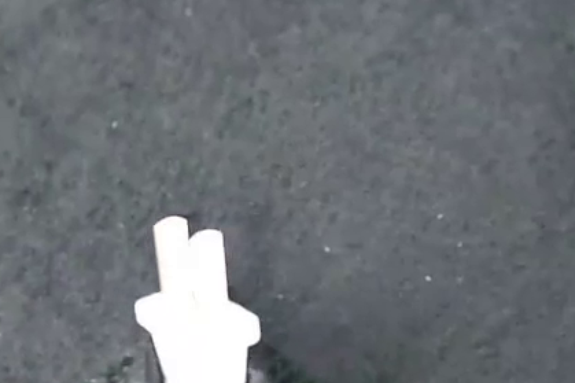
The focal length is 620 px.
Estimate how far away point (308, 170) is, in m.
0.109
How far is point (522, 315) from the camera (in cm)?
12.1
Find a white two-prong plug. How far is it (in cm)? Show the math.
Pixel: (195, 330)
Edges: (161, 368), (259, 334)
Apparent size = sqrt((259 - 161)**2 + (368 - 334)**2) = 104 px
True size ~ 1.9 cm
Distance from the camera = focal length * true size / apparent size = 620 * 1.9 / 104 = 11.3 cm
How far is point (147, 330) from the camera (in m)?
0.116
